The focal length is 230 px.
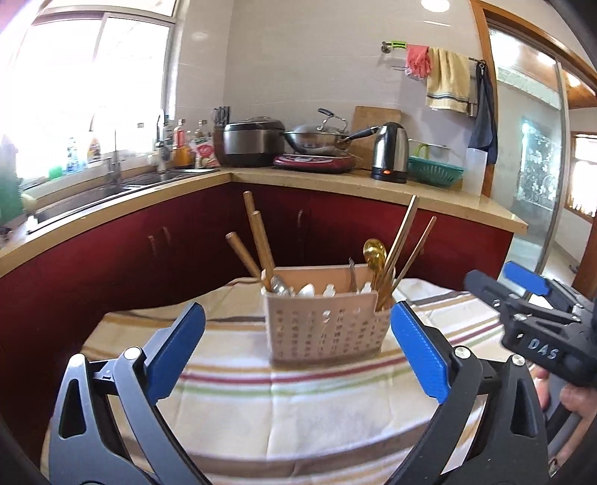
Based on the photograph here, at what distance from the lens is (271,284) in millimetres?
274

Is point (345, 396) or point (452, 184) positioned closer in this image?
point (345, 396)

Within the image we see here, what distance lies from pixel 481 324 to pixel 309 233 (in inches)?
25.37

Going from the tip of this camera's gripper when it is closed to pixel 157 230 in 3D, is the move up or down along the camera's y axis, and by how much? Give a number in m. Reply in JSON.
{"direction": "up", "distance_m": 0.067}

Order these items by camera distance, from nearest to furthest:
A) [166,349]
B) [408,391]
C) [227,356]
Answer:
[166,349] < [408,391] < [227,356]

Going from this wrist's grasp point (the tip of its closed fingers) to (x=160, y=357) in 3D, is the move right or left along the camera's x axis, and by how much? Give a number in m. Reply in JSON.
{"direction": "left", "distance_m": 0.051}

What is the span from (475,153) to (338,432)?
1113 millimetres

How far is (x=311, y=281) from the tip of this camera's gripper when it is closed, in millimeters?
194

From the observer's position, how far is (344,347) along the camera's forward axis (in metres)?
0.307

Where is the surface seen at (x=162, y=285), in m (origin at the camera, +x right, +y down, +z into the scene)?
(-0.457, 0.151, 0.665)

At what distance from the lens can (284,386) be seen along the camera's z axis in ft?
0.932

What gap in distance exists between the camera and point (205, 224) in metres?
0.822

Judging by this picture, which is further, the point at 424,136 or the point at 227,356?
the point at 424,136

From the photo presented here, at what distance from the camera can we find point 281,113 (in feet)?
4.273

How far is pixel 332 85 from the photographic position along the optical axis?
1.104 metres

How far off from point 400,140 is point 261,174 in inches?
21.49

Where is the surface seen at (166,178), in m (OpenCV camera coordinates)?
(-0.626, -0.294, 0.938)

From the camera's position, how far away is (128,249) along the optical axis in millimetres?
528

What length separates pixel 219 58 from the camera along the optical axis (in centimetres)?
123.0

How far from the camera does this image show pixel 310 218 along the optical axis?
82.7 centimetres

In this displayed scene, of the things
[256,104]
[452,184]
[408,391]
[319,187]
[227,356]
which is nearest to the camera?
[408,391]

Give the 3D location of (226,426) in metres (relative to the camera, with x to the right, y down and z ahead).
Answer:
(-0.093, 0.240, 0.213)

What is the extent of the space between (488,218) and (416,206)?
49.6 cm

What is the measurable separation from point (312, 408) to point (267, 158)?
0.996 metres

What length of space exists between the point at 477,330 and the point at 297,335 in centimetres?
40.1

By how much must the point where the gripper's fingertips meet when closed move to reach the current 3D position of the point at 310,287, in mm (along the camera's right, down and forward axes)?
(16, 27, 173)
